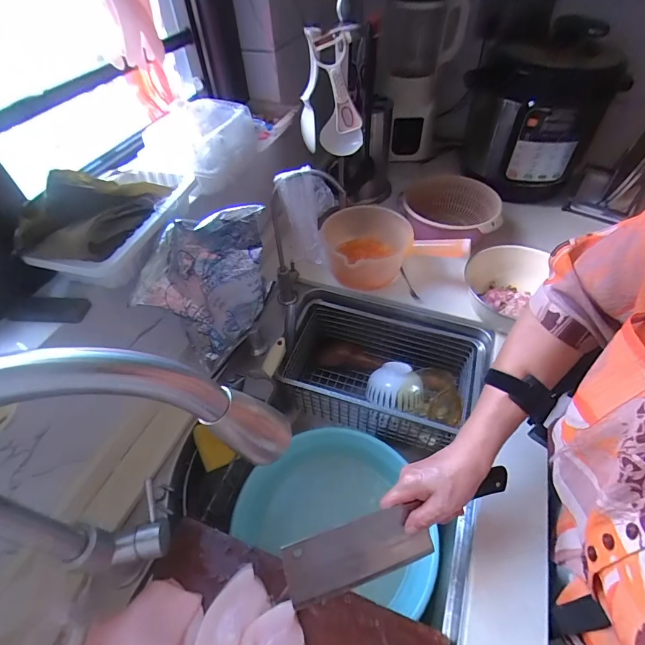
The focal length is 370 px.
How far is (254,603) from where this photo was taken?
17.05 inches

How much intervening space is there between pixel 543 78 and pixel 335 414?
2.674 feet

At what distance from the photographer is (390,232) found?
2.775 ft

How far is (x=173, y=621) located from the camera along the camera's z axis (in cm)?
42.5

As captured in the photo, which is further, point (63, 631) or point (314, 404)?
point (314, 404)

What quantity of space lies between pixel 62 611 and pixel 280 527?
33.0 centimetres

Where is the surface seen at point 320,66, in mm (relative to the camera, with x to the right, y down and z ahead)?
(-4, -432, 616)

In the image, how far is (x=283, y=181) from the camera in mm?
575

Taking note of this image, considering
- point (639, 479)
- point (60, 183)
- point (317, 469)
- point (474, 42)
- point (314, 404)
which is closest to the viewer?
point (639, 479)

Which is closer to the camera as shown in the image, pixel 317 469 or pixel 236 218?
pixel 236 218

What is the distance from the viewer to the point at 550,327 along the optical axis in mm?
403

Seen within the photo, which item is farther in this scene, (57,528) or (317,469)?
(317,469)

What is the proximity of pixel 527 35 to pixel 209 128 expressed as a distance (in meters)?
0.900

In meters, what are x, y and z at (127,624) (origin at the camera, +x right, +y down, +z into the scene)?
(-0.221, 0.342, 0.414)

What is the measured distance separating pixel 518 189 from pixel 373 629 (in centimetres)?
93.1

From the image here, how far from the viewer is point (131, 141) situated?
22.84 inches

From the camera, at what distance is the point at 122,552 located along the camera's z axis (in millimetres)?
423

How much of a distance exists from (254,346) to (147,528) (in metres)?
0.335

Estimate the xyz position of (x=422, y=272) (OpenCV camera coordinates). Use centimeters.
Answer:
(21.6, -10.9, 78.7)

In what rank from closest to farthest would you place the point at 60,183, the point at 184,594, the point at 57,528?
the point at 57,528 → the point at 60,183 → the point at 184,594

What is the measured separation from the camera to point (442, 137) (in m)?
1.152

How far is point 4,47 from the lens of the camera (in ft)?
2.100

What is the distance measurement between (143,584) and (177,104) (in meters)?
0.661
